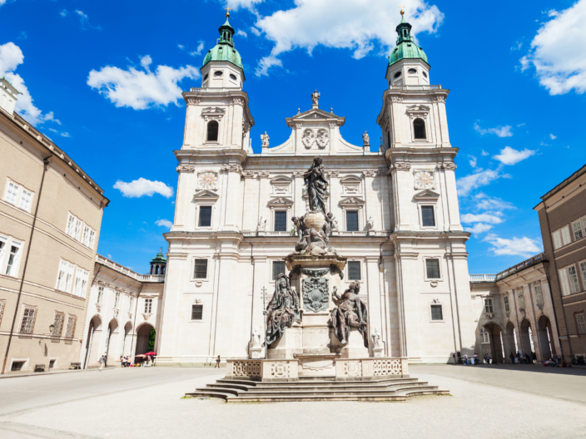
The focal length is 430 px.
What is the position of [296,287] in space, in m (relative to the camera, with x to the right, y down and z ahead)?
(0.15, 2.35, 14.77)

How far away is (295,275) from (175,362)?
24373 millimetres

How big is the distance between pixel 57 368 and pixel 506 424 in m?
28.3

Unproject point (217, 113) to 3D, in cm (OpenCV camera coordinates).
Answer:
(-746, -1063, 4324)

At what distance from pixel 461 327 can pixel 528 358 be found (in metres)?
7.51

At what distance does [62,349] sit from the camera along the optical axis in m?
28.7

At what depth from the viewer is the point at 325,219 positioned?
1605cm

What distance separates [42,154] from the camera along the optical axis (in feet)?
88.6

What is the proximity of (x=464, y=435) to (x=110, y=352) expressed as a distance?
37.5 m

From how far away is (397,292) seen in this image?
36.9 meters

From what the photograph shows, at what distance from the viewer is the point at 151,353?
140 ft

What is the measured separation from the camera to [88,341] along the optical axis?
1389 inches

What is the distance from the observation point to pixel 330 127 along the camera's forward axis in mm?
43550

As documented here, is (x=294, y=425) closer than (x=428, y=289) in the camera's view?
Yes

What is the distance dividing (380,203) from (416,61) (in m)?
16.5

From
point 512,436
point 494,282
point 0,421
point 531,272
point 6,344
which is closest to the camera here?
point 512,436

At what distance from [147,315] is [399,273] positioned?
84.1 feet

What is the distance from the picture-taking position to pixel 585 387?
14313mm

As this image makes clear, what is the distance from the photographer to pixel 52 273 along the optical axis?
2742 cm

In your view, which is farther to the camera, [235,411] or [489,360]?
[489,360]

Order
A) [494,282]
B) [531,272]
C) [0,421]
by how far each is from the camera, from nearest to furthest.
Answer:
1. [0,421]
2. [531,272]
3. [494,282]

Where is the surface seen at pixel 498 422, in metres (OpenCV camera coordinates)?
(4.13, 4.08, 8.29)

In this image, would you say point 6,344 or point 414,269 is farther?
point 414,269
